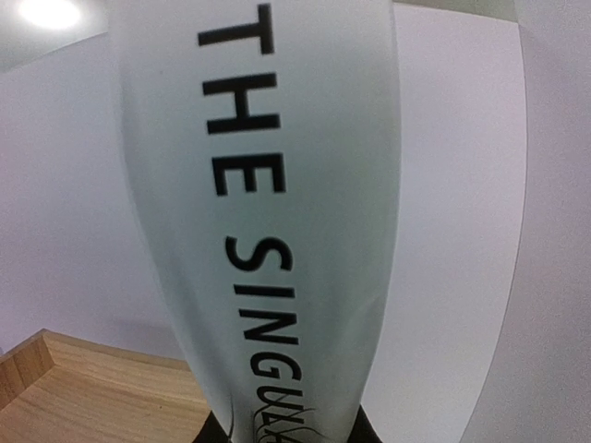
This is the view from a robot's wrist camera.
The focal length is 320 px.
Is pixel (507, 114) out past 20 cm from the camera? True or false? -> True.
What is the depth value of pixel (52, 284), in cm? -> Along the camera's viewing axis, pixel (52, 284) is 50.9 cm out.
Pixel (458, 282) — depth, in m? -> The range from the camera to pixel (458, 282) is 0.423 m.
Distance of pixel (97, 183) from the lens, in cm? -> The depth of pixel (97, 183) is 46.0 cm.
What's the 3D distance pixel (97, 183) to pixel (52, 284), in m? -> The vector from pixel (97, 183) to pixel (52, 284) has a length of 0.253 m.
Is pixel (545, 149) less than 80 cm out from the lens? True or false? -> True.
